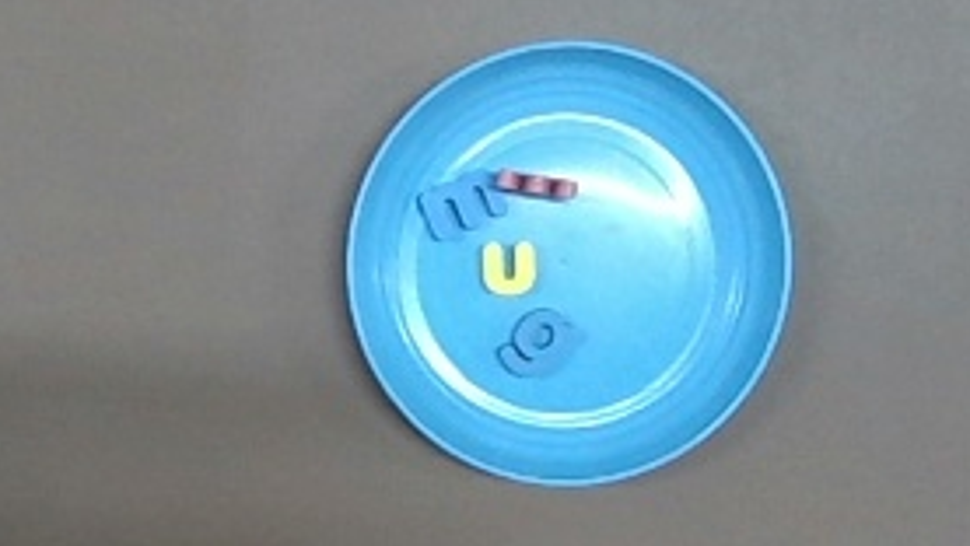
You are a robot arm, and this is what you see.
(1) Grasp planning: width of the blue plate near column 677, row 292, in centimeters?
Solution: 20.0 centimeters
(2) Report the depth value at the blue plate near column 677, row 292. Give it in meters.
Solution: 0.620 meters
